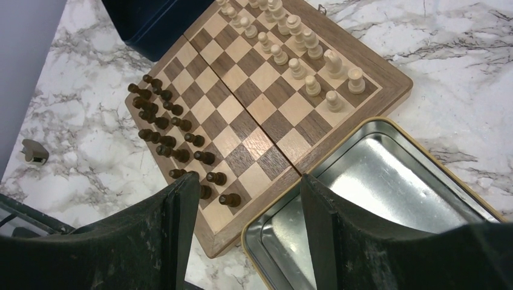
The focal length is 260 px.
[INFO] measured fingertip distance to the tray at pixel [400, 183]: 18.2 cm.
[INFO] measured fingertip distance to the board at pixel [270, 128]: 16.1 cm.
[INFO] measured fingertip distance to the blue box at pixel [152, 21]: 34.8 cm.
